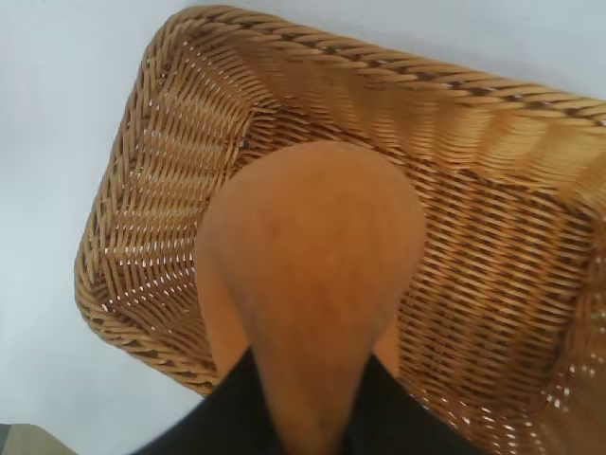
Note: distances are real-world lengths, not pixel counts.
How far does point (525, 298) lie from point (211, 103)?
0.212m

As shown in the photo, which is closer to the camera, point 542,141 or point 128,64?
point 542,141

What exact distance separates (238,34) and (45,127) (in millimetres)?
215

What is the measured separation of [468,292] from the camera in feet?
0.897

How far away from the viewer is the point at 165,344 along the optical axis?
0.248 metres

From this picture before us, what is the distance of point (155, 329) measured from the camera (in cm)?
25.8

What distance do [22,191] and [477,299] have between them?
346mm

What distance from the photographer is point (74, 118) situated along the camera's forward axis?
362 mm

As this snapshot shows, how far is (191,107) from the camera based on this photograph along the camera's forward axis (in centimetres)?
27.6

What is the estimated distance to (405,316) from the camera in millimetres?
282

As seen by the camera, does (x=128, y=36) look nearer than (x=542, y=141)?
No

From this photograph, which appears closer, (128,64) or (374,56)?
(374,56)

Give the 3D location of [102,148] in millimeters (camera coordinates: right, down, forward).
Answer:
(-158, -57, 356)

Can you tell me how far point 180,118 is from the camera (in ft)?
0.894

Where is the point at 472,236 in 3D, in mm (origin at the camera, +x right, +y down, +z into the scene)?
(91, 7, 274)

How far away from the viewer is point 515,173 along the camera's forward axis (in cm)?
26.0

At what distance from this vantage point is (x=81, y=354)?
36.7 centimetres

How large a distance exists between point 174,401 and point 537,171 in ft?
0.919

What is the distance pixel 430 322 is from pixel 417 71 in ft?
0.470

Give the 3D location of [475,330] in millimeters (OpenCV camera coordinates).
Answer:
(92, 60, 272)

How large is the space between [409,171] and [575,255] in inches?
3.91
